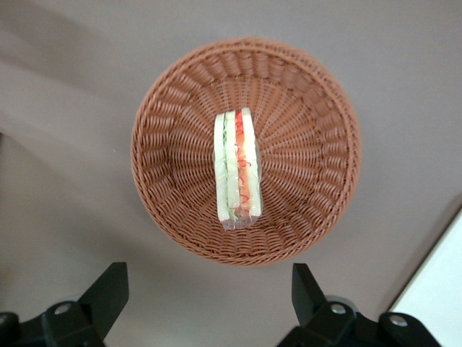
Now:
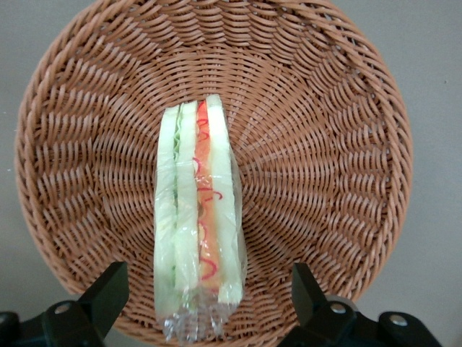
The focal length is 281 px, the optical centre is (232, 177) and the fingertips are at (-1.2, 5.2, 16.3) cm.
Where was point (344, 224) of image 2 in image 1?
[323, 188]
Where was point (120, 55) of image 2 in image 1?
[191, 83]
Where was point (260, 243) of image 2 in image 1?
[271, 200]
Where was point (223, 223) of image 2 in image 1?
[251, 176]
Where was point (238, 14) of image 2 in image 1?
[262, 61]
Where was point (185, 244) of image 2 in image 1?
[232, 187]
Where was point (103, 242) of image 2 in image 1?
[173, 196]
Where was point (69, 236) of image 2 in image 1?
[156, 190]
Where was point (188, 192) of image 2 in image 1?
[233, 162]
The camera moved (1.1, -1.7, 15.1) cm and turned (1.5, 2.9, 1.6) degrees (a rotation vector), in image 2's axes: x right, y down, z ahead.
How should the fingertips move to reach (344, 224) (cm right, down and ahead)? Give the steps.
Match in image 1: (323, 188)
Lens distortion: small
With the camera's turn undone = (323, 188) rotated by (-1.5, -2.9, -1.6) degrees = (308, 193)
Shift in x = 308 − 344 = -36 px
Pixels from centre = 308 − 232 = 76 px
Depth = (focal length × move right − pixels from centre × move ahead) / shift = (281 × 1.1 − 76 × 15.1) / (-36) = (309.1 − 1147.6) / (-36) = -838.5 / (-36) = 23.3 cm
Right of the camera = (x − centre x) × depth / focal length = (344 − 232) × 23.3 / 281 = 9.3 cm
Down from the camera = (y − centre y) × depth / focal length = (224 − 177) × 23.3 / 281 = 3.9 cm
Offset = (right, down, depth) − fingertips = (9.3, 3.9, 23.3) − (-1.2, 5.2, 16.3) = (10.5, -1.3, 7.0) cm
Is that point where the fingertips would close? no
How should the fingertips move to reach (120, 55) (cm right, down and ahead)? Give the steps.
Match in image 1: (191, 83)
Lens distortion: small
With the camera's turn undone = (191, 83) rotated by (-1.5, -2.9, -1.6) degrees = (174, 92)
Shift in x = 174 − 120 = 54 px
Pixels from centre = 174 − 232 = -58 px
Depth = (focal length × move right − pixels from centre × move ahead) / shift = (281 × 1.1 − (-58) × 15.1) / 54 = (309.1 − (-875.8)) / 54 = 1184.9 / 54 = 21.9 cm
Right of the camera = (x − centre x) × depth / focal length = (120 − 232) × 21.9 / 281 = -8.7 cm
Down from the camera = (y − centre y) × depth / focal length = (55 − 177) × 21.9 / 281 = -9.5 cm
Offset = (right, down, depth) − fingertips = (-8.7, -9.5, 21.9) − (-1.2, 5.2, 16.3) = (-7.5, -14.7, 5.6) cm
Is that point where the fingertips would close? no
